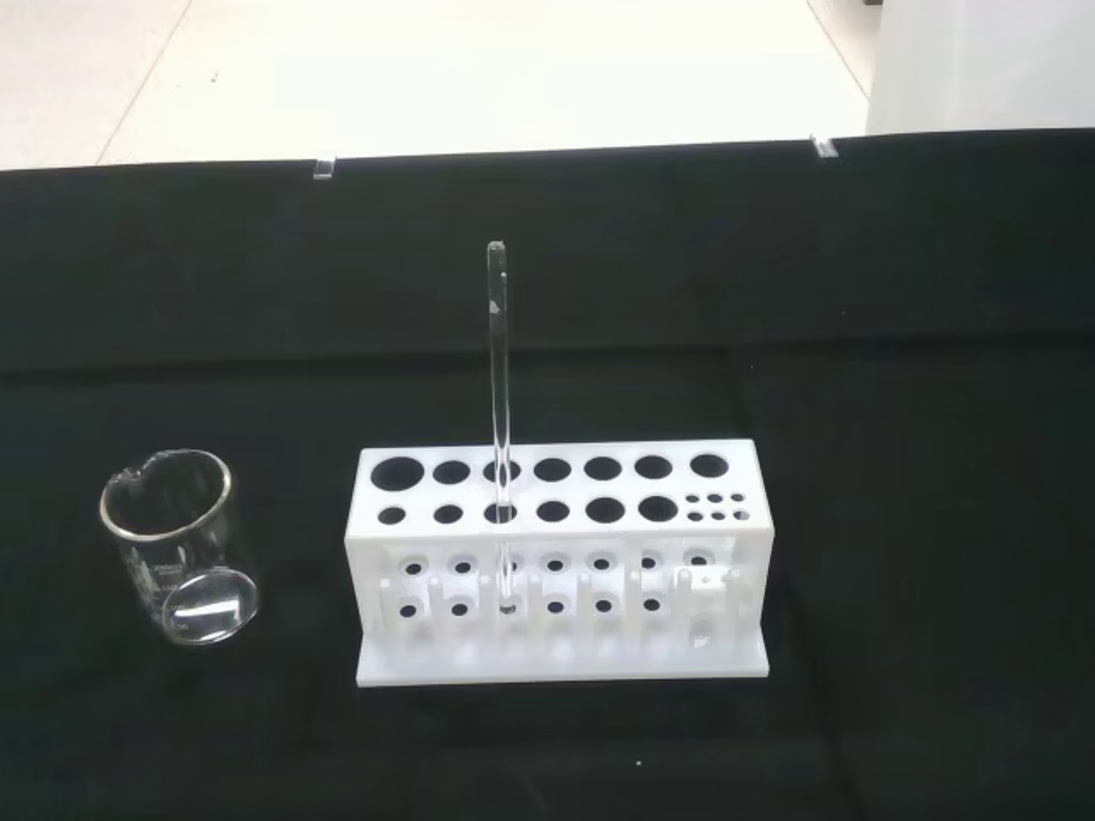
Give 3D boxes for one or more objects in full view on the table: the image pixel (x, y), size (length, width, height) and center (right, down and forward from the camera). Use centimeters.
white test tube rack: [651, 560], [22.5, 9.8, 8.8], [0.7, 8.6, 59.3] cm
glass beaker: [170, 515], [6.9, 6.7, 9.6], [-20.6, 7.9, 60.0] cm

